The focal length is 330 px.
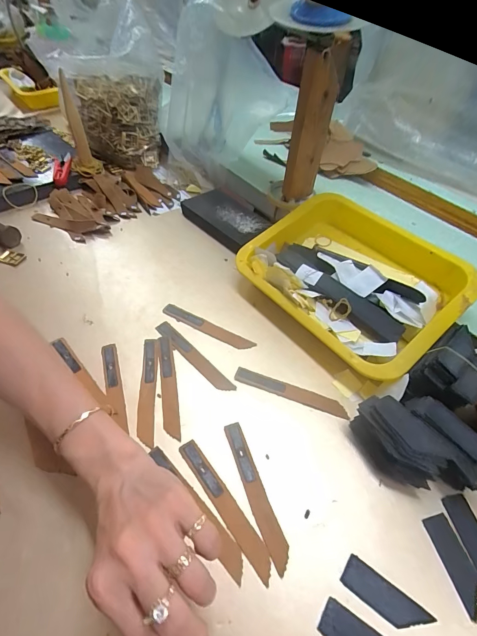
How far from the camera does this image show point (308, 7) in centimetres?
36.9

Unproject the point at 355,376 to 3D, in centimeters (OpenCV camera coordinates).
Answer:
(13.3, 6.7, 37.4)

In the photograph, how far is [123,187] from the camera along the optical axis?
589mm

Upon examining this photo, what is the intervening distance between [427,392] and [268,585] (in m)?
0.22

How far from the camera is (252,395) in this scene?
1.162ft

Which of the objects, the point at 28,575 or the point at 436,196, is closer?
the point at 28,575

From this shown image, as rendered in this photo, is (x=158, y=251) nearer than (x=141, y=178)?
Yes

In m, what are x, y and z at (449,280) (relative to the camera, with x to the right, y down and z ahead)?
(0.266, -0.047, 0.415)

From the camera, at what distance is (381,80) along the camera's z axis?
55.2 centimetres

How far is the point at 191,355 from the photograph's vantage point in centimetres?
38.3

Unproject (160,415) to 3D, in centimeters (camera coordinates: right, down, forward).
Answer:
(-7.9, 9.9, 33.6)

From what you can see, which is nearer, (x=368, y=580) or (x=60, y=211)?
(x=368, y=580)

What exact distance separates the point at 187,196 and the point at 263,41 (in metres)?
0.26

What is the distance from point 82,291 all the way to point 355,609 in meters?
0.44

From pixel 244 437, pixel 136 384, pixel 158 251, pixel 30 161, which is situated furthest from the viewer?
pixel 30 161

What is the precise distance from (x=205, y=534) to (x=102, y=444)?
0.11 meters

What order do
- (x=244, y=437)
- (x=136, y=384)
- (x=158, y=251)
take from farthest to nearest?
1. (x=158, y=251)
2. (x=136, y=384)
3. (x=244, y=437)

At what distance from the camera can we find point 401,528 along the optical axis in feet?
0.92

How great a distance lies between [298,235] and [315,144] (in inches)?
5.06

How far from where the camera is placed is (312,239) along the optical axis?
48.9 cm

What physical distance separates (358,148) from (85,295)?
1.754ft

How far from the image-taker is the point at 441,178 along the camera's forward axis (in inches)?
22.08

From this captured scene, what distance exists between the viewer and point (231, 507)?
28.5cm
